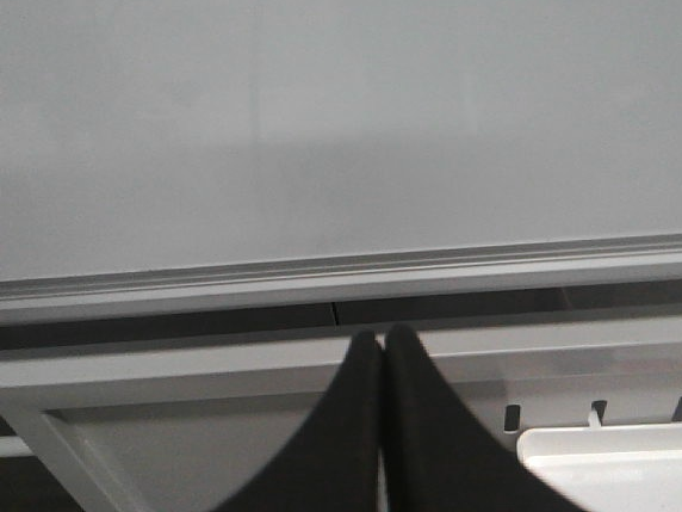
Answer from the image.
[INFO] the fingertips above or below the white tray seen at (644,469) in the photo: above
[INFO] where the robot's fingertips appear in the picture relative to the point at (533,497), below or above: above
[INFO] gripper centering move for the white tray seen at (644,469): right by 4.9 inches / down by 5.7 inches
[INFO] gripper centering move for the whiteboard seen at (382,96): left by 0.0 inches / up by 1.6 inches
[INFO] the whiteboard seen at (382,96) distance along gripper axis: 3.5 inches
